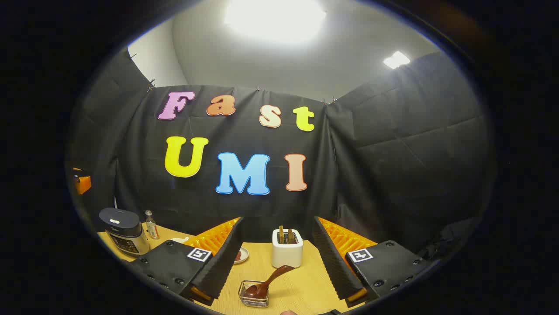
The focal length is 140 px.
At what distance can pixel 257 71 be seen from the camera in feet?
7.55

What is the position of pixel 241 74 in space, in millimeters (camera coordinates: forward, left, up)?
(2398, 841, 2090)

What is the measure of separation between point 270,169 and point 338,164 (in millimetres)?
551

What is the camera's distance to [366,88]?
0.95 metres

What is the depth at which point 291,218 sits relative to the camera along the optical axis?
3.097 feet

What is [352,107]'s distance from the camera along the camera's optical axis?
3.536 ft

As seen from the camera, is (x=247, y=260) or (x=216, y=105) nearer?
(x=247, y=260)

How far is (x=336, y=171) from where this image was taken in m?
1.07

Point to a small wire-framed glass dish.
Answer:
[253,299]

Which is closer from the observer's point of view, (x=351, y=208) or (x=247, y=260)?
(x=247, y=260)

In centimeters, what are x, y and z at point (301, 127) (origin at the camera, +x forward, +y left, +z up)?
(118.2, -17.8, 32.6)

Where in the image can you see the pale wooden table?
[301,288]

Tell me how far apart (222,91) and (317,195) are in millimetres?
1351

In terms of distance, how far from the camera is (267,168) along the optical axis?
999 mm

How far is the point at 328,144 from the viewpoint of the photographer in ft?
3.80

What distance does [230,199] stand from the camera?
876 mm

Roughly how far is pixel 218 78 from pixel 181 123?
96.60 inches

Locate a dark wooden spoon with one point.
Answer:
[266, 284]

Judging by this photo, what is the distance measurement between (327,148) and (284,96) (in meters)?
0.72

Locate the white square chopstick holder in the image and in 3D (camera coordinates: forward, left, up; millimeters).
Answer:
[287, 254], at (427, -27, -415)
